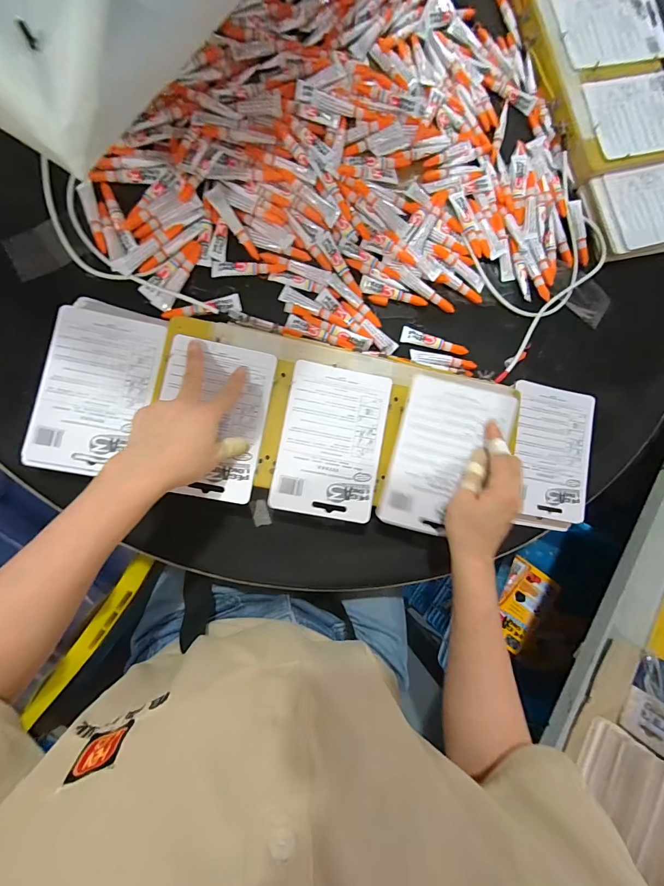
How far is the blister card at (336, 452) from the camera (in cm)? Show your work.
Endpoints: (342, 368), (316, 516)
Real size: about 16.6 cm
Apparent size = sqrt((342 - 316)^2 + (516 - 368)^2) = 150 px
Focal length: about 380 px
Depth = focal length * real size / apparent size = 380 * 16.6 / 150 = 42.1 cm
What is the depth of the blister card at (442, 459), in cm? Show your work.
Endpoints: (472, 383), (431, 535)
Real size: about 17.0 cm
Apparent size = sqrt((472 - 431)^2 + (535 - 383)^2) = 157 px
Depth = focal length * real size / apparent size = 380 * 17.0 / 157 = 41.1 cm
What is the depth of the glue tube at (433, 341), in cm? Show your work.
Endpoints: (400, 335), (468, 351)
Real size: about 8.9 cm
Apparent size = sqrt((468 - 400)^2 + (351 - 335)^2) = 70 px
Depth = focal length * real size / apparent size = 380 * 8.9 / 70 = 48.3 cm
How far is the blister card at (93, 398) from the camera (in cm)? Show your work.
Endpoints: (117, 308), (73, 474)
Real size: about 18.0 cm
Apparent size = sqrt((117 - 73)^2 + (474 - 308)^2) = 172 px
Depth = focal length * real size / apparent size = 380 * 18.0 / 172 = 39.8 cm
